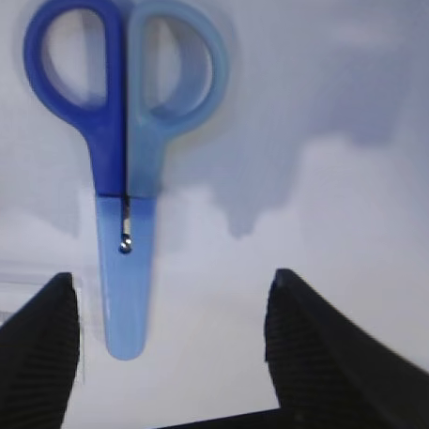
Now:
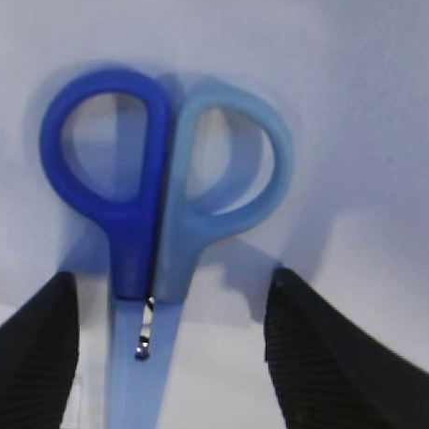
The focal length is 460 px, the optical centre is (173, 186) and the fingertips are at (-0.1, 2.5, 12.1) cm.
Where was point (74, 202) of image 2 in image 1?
[57, 112]
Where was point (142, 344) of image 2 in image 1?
[125, 240]
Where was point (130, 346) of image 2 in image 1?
[114, 241]
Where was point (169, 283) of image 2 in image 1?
[139, 181]
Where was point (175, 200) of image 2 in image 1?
[134, 105]
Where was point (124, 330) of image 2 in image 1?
[108, 226]
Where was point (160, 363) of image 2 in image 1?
[142, 255]
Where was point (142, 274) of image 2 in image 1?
[117, 173]
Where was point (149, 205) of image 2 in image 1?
[116, 110]
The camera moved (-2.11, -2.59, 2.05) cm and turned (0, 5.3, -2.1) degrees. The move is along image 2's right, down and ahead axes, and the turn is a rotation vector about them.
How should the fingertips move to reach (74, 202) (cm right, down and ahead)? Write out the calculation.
Same point in image 1: (57, 112)
Lens distortion: small
With the camera's turn undone = (57, 112) rotated by (0, -5.3, 2.1) degrees = (13, 105)
Parallax in y = 105 - 202 = -97 px
Pixels from centre = 105 - 186 = -81 px
Depth = (focal length * move down - pixels from centre * move ahead) / parallax = (460 * (-2.59) - (-81) * 2.05) / (-97) = (-1191.4 - (-166.05)) / (-97) = -1025.35 / (-97) = 10.6 cm
Right of the camera = (x - centre x) * depth / focal length = (74 - 173) * 10.6 / 460 = -2.3 cm
Down from the camera = (y - centre y) * depth / focal length = (202 - 186) * 10.6 / 460 = 0.4 cm
Offset = (right, down, depth) - fingertips = (-2.3, 0.4, 10.6) - (-0.1, 2.5, 12.1) = (-2.2, -2.1, -1.5) cm
Is that point where the fingertips would close? no
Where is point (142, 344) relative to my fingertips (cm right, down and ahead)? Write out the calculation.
Same point in image 1: (125, 240)
Lens distortion: small
With the camera's turn undone = (125, 240) rotated by (0, -5.3, 2.1) degrees = (79, 238)
Parallax in y = 238 - 344 = -106 px
Pixels from centre = 238 - 186 = 52 px
Depth = (focal length * move down - pixels from centre * move ahead) / parallax = (460 * (-2.59) - 52 * 2.05) / (-106) = (-1191.4 - 106.6) / (-106) = -1298 / (-106) = 12.2 cm
Right of the camera = (x - centre x) * depth / focal length = (142 - 173) * 12.2 / 460 = -0.8 cm
Down from the camera = (y - centre y) * depth / focal length = (344 - 186) * 12.2 / 460 = 4.2 cm
Offset = (right, down, depth) - fingertips = (-0.8, 4.2, 12.2) - (-0.1, 2.5, 12.1) = (-0.7, 1.7, 0.1) cm
Is that point where the fingertips would close? maybe
